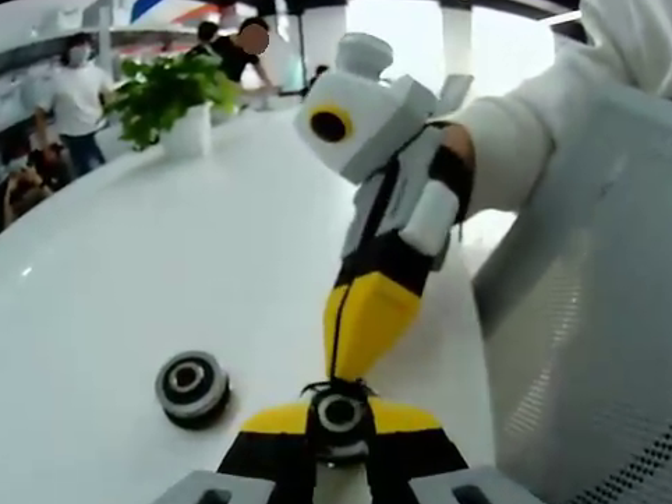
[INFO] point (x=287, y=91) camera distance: 178.2 centimetres
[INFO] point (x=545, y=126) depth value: 17.9 centimetres
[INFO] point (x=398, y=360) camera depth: 16.1 centimetres
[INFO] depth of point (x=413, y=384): 14.7 centimetres
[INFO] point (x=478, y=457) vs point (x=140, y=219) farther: point (x=140, y=219)
